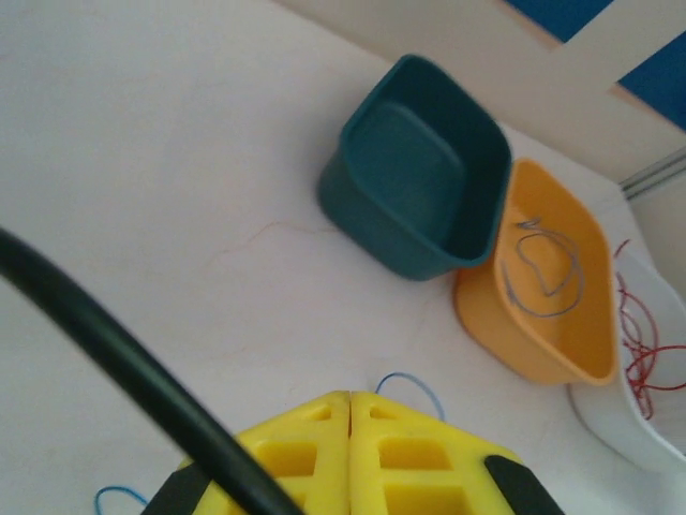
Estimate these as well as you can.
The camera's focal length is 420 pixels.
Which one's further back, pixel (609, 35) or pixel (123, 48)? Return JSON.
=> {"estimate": "pixel (609, 35)"}
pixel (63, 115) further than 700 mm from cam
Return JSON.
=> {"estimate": false}
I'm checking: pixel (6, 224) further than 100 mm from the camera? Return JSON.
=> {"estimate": true}
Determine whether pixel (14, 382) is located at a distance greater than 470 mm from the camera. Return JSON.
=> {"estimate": false}
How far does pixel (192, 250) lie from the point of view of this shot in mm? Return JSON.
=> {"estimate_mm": 291}
